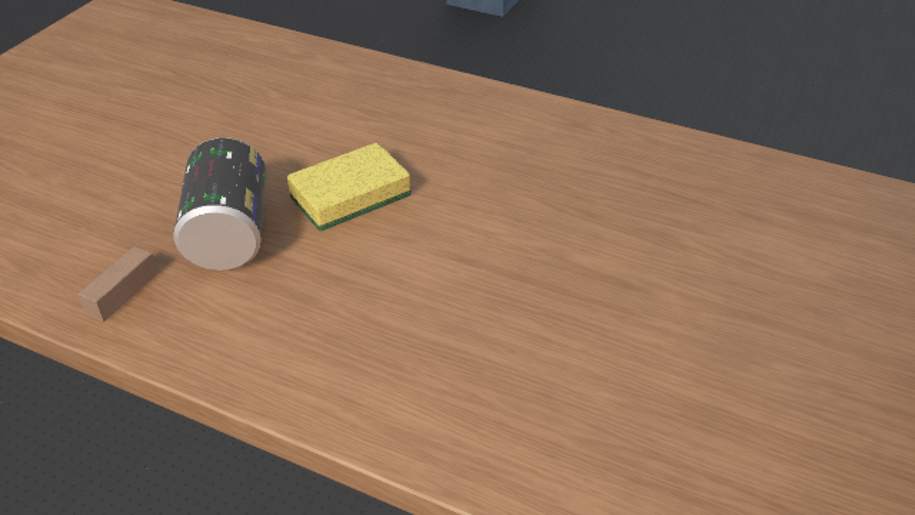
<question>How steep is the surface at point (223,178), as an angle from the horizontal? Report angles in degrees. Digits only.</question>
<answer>13</answer>
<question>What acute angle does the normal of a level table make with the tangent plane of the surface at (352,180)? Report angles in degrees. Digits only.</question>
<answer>90</answer>
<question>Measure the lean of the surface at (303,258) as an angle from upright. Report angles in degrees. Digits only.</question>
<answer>90</answer>
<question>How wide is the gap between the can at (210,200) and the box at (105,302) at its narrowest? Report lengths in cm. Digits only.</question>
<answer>2</answer>
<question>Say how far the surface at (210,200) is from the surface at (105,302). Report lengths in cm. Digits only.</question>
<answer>12</answer>
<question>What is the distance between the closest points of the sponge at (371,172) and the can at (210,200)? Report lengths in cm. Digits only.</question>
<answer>2</answer>
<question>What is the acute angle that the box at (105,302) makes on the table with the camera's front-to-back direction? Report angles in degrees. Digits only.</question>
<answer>28</answer>
